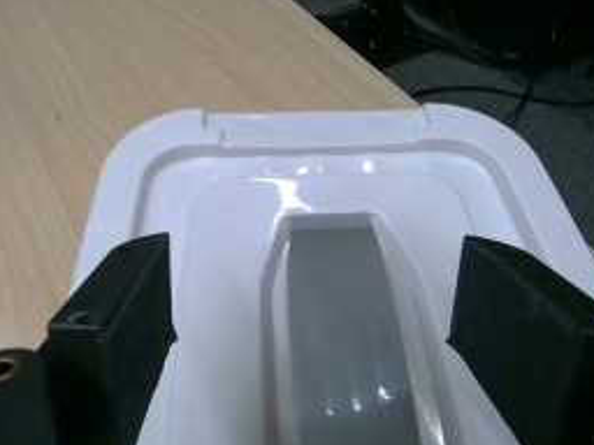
point <560, 339> further from lens than point <328, 70>
Answer yes or no.
No
Say which is nearer to the lens: point <495, 114> or point <17, 276>. Answer in a sentence.
In the depth comparison of point <495, 114> and point <17, 276>, the closer one is point <17, 276>.
How far off is point <539, 434> from whoever took this picture? Answer in a sentence.
The distance between the lens and point <539, 434> is 7.7 cm.
Give me the range from the camera to point <191, 52>. Answer in a sentence.
Measured from the camera, point <191, 52> is 45.5 cm away.
So how far away from us is point <592, 79> in this picture? Answer in a sentence.
From the lens, point <592, 79> is about 160.8 cm away.
